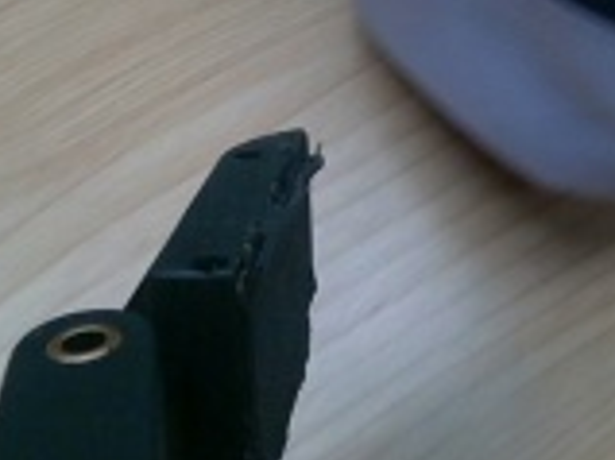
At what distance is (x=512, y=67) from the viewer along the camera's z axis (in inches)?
5.58

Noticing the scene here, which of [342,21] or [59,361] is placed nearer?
[59,361]

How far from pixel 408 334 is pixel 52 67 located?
9.5 centimetres

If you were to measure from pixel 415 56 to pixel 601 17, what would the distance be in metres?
0.048

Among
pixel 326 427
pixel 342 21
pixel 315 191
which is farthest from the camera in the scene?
pixel 342 21

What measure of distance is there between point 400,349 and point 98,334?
7.6cm

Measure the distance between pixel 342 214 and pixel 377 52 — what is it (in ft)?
0.135

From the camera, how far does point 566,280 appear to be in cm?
14.5

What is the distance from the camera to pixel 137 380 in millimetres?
68

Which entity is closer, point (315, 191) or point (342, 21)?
point (315, 191)

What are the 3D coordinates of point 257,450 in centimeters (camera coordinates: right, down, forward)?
(-0.4, 2.0, 8.0)

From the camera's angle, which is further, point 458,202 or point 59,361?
point 458,202

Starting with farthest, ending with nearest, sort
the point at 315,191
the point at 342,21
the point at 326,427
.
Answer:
1. the point at 342,21
2. the point at 315,191
3. the point at 326,427

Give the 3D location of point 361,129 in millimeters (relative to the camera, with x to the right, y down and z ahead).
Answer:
(11, -20, 166)

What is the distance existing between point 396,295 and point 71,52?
8.9cm

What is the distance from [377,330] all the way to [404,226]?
0.069 ft

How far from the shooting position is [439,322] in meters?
0.143

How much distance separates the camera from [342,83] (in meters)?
0.173

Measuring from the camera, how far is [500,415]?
134mm

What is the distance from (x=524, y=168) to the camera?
147 millimetres

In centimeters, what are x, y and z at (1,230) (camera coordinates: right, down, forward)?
(-5.5, 0.0, 16.1)

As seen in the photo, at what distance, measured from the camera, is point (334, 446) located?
0.135 metres

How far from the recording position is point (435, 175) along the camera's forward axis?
0.522 ft
